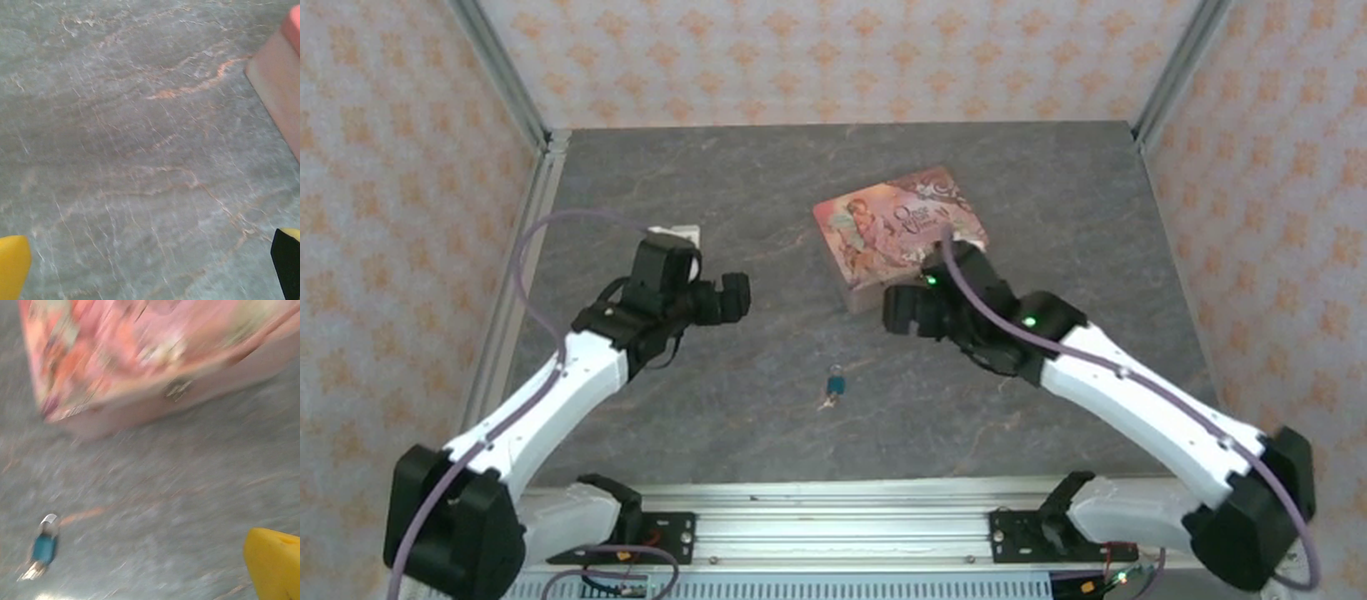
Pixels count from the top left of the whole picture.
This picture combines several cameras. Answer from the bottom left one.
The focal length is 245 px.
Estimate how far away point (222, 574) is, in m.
0.232
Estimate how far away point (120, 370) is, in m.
0.208
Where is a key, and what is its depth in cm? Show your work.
Position in the image: (32, 570)
Opposite edges: (32, 579), (56, 515)
Size in the image = √((56 − 32)² + (579 − 515)²) = 68 px
Actual size ≈ 7.5 cm
Depth = focal length × actual size ÷ size in the image = 245 × 7.5 ÷ 68 = 27.0 cm
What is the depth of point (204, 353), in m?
0.195
